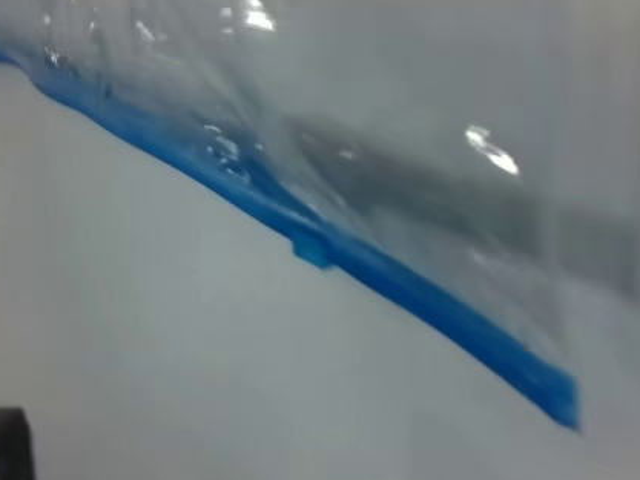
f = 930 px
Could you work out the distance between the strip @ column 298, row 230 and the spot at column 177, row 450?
11.4 cm
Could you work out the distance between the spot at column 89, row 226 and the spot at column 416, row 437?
14.1 cm
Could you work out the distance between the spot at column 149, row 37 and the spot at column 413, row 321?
10.2 cm
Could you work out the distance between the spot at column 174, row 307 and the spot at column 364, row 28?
11.6 cm
